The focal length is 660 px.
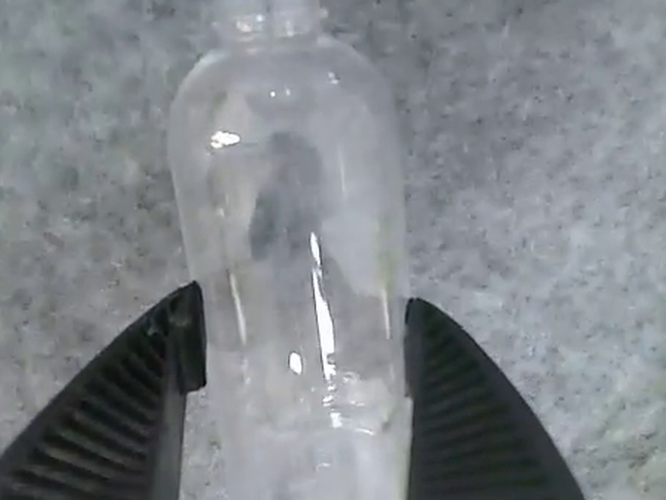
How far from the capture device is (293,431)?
0.15 metres

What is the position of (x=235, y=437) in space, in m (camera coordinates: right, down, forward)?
(-0.022, 0.042, 0.149)

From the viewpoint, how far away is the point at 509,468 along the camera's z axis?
0.09 metres

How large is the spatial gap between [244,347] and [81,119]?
0.06 meters

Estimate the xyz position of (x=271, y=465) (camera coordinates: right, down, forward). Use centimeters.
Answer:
(-1.4, 4.8, 15.1)

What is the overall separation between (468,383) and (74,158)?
0.283 ft

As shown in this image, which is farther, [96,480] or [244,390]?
[244,390]

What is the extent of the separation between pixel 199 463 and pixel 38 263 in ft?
0.18

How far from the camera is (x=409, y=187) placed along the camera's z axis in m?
0.14

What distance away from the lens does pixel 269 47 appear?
120 millimetres

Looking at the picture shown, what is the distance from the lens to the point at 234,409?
0.15 m

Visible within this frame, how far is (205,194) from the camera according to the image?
129mm

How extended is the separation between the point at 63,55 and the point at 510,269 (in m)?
0.10

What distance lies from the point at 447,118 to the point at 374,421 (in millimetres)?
68

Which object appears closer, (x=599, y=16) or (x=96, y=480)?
(x=96, y=480)

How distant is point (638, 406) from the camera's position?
0.16 metres

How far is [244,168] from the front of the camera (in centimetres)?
12.7

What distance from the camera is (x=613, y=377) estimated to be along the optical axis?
16.0 centimetres

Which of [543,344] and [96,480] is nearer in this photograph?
[96,480]

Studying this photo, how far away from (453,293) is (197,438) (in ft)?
0.21

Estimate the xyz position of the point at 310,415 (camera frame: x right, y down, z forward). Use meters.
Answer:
(-0.005, 0.036, 0.148)
